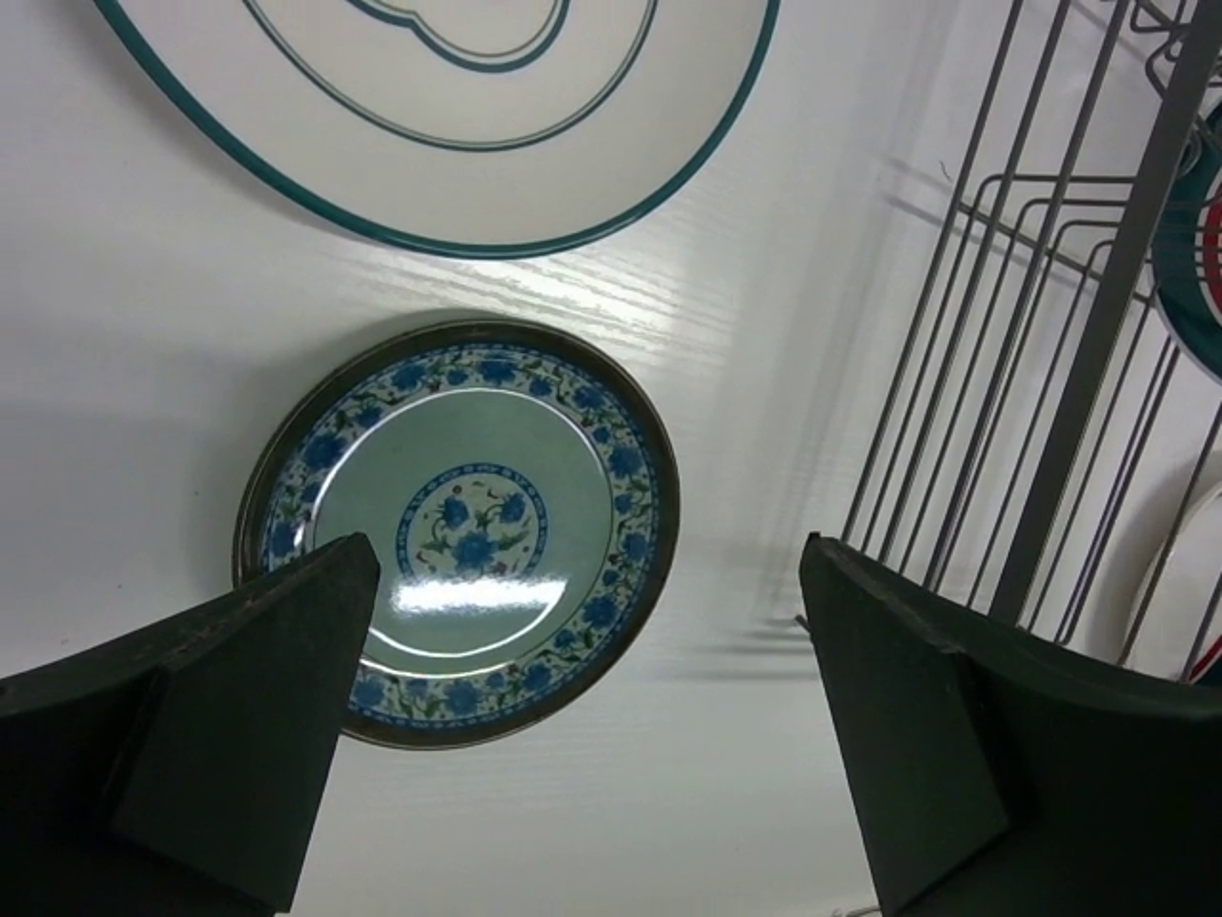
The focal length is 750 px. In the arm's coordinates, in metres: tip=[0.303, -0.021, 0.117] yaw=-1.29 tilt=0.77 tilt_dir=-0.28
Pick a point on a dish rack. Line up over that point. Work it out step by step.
Dish rack: at (1028, 281)
Where the gripper would land: (441, 447)
Error right in the image ≈ 0.194 m
Error up in the image ≈ 0.052 m
Image right, in the arm's axes = (cos(yaw), sin(yaw)) = (cos(-1.29), sin(-1.29)) = (0.277, -0.961)
Image up, in the arm's axes = (-sin(yaw), cos(yaw)) = (0.961, 0.277)
Move = error right · image right + error up · image up = 0.194 · (0.277, -0.961) + 0.052 · (0.961, 0.277) = (0.104, -0.172) m
Goal = tip + move = (0.303, -0.021) + (0.104, -0.172) = (0.407, -0.193) m
Length of the move = √(0.104² + (-0.172)²) = 0.201 m
Already lined up (within 0.02 m)? 0.201 ≥ 0.02, so no
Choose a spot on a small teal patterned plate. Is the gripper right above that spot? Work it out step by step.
Small teal patterned plate: at (499, 459)
Where the gripper would land: (441, 447)
Error right in the image ≈ 0.019 m
Error up in the image ≈ -0.006 m
Image right, in the arm's axes = (cos(yaw), sin(yaw)) = (cos(-1.29), sin(-1.29)) = (0.277, -0.961)
Image up, in the arm's axes = (-sin(yaw), cos(yaw)) = (0.961, 0.277)
Move = error right · image right + error up · image up = 0.019 · (0.277, -0.961) + (-0.006) · (0.961, 0.277) = (-0.001, -0.020) m
Goal = tip + move = (0.303, -0.021) + (-0.001, -0.020) = (0.302, -0.041) m
Length of the move = √((-0.001)² + (-0.020)²) = 0.02002 m
Lined up (within 0.02 m)? 0.02002 ≥ 0.02, so no
